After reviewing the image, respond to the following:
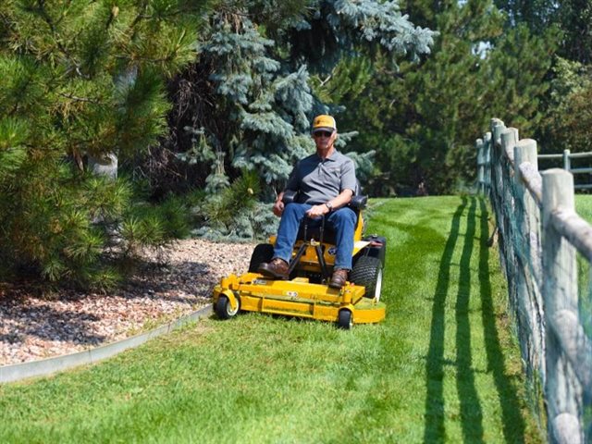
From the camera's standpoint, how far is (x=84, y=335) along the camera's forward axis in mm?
5934

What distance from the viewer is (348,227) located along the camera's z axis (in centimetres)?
650

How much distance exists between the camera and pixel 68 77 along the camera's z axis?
5.57 metres

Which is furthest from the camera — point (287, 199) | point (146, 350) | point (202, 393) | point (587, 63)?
point (587, 63)

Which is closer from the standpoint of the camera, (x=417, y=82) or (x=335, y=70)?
(x=335, y=70)

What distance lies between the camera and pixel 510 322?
6.39 meters

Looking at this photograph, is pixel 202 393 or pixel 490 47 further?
pixel 490 47

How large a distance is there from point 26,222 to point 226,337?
157 cm

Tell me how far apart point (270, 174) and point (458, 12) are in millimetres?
16085

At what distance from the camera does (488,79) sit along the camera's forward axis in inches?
975

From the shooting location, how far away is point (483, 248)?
384 inches

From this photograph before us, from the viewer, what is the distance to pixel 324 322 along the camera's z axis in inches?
251

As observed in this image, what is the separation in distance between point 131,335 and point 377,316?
1819mm

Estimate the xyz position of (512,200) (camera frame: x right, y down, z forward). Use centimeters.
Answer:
(162, -16, 644)

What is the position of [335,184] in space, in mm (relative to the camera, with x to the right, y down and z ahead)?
(317, -302, 6934)

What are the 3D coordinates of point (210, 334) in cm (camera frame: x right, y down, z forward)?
(-61, 80, 613)

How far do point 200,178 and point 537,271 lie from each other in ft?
23.9

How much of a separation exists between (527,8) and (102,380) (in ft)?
108

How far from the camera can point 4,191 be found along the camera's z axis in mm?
5648

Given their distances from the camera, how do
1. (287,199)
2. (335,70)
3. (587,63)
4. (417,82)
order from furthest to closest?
(587,63) → (417,82) → (335,70) → (287,199)

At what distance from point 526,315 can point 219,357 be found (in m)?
1.92

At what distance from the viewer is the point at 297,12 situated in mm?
7754
